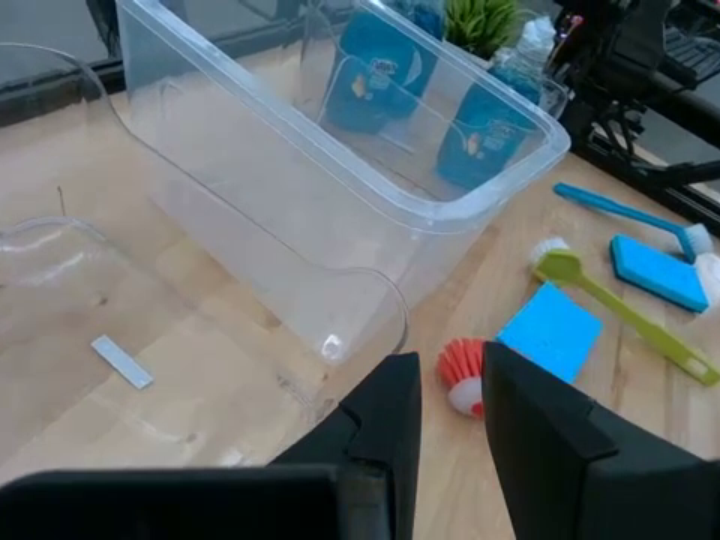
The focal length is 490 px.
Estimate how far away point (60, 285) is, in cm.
28.0
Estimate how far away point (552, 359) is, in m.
0.36
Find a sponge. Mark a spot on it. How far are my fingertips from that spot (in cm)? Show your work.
Where the fingertips would meet: pixel (445, 360), depth ~ 11.0 cm
Sponge: pixel (551, 332), depth ~ 38.4 cm
Ahead = object depth - fingertip depth = 38.4 - 11.0 = 27.4 cm
Right of the fingertips ~ 10.9 cm
Down from the fingertips ~ 2.6 cm
Straight-line distance = sqrt(ahead**2 + right**2 + down**2) = sqrt(27.4**2 + 10.9**2 + 2.6**2) = 29.6 cm
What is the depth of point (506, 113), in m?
0.35
